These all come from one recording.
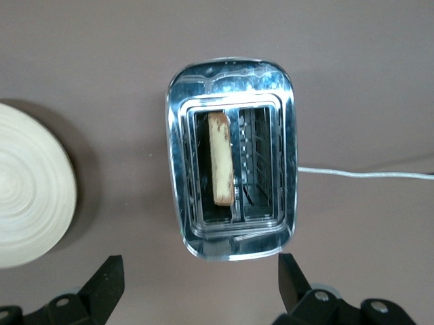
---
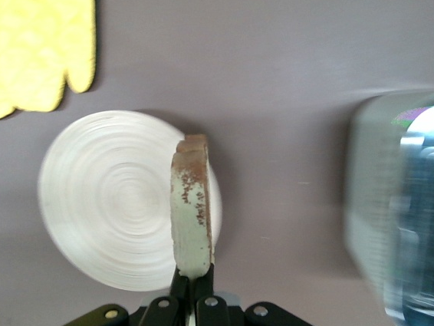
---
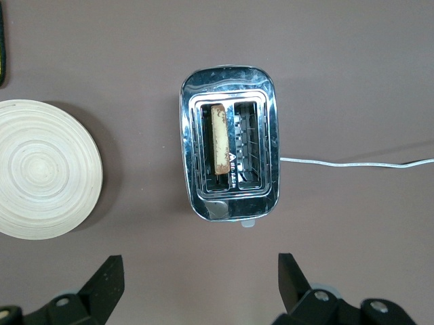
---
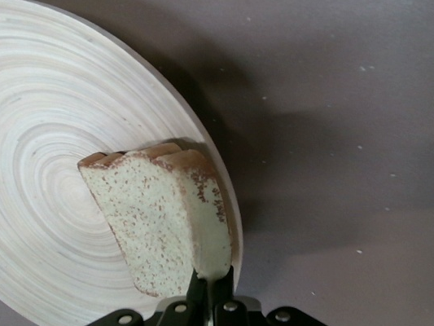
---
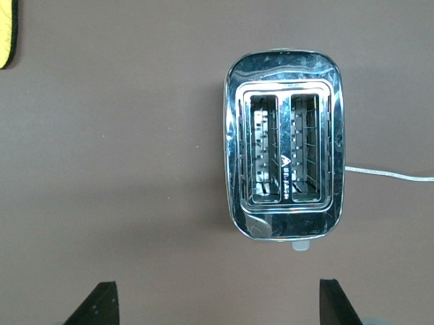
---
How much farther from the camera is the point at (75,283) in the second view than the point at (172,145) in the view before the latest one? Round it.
39 cm
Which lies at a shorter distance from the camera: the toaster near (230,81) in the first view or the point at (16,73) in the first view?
the toaster near (230,81) in the first view
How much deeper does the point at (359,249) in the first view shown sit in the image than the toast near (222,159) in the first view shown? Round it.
27 cm
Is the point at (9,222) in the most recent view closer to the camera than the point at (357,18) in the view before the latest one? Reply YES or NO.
NO
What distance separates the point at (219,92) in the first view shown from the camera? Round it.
30 cm
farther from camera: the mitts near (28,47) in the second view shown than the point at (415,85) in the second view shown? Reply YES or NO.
YES
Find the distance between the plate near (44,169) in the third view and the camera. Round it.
58 cm
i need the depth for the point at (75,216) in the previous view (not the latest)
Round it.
29 cm
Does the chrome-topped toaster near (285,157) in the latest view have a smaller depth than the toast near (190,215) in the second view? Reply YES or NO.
NO
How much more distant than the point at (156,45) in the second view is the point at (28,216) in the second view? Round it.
10 cm
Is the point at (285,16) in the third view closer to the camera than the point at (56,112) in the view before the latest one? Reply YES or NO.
NO
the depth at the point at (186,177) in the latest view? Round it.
64 cm
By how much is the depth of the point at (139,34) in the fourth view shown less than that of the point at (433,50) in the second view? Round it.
18 cm
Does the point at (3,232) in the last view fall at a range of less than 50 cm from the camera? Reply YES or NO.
NO
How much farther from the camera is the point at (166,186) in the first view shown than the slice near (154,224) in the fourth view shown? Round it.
32 cm
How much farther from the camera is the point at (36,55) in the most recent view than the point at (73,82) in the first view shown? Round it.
18 cm
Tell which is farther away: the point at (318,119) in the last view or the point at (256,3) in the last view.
the point at (256,3) in the last view
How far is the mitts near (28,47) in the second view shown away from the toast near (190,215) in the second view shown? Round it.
49 cm
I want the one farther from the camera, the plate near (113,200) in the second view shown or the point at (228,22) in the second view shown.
the plate near (113,200) in the second view shown
